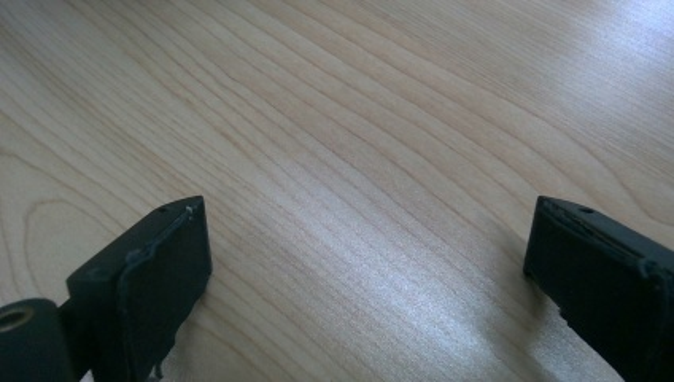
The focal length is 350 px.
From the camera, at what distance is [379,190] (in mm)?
111

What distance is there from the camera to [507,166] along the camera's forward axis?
114 mm

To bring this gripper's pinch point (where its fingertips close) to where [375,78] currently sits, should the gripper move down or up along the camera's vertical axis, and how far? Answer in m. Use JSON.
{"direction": "up", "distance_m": 0.049}

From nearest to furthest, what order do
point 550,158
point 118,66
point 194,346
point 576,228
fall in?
point 576,228 < point 194,346 < point 550,158 < point 118,66

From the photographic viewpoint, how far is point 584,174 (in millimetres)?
113

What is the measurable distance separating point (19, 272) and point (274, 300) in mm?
74

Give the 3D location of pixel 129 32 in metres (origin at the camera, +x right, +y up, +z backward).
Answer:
(-0.088, 0.067, -0.145)

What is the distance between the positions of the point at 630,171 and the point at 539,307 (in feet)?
0.196

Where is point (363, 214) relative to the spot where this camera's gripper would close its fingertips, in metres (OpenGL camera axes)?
(-0.001, -0.001, 0.006)

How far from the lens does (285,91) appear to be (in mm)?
129

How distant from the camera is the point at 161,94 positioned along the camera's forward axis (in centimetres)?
12.9

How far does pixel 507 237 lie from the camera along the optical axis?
10.3 centimetres

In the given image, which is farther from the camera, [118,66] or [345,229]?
[118,66]

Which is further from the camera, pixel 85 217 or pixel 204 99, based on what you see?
pixel 204 99

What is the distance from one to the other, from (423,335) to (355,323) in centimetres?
1.8

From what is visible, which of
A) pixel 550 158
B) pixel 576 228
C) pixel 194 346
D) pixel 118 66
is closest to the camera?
pixel 576 228

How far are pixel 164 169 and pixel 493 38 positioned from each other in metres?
0.137

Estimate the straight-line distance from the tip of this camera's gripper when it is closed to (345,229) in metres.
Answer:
0.011

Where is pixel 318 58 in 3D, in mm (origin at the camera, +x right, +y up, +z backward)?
(-7, 53, -137)

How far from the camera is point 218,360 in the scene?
8.8 cm

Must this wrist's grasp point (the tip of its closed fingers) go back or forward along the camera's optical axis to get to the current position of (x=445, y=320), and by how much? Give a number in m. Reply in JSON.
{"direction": "back", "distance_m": 0.020}

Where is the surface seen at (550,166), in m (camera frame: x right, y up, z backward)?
(0.071, 0.008, -0.114)

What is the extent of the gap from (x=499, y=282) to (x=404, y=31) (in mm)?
106

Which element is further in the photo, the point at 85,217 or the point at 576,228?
the point at 85,217

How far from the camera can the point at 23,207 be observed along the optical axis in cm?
10.8

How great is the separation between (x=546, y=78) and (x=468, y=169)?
5.5 cm

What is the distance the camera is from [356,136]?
0.393 feet
